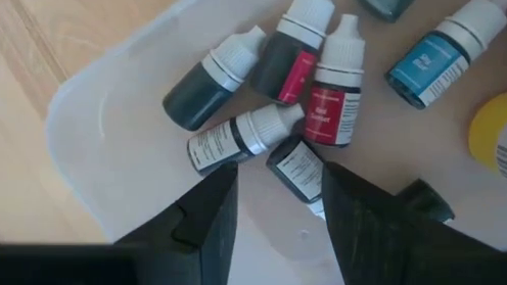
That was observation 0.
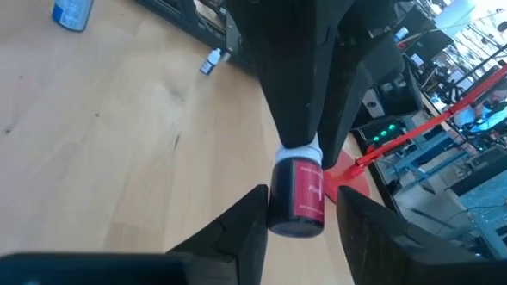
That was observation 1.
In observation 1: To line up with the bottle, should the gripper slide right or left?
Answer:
Left.
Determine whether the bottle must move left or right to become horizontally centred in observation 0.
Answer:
Left.
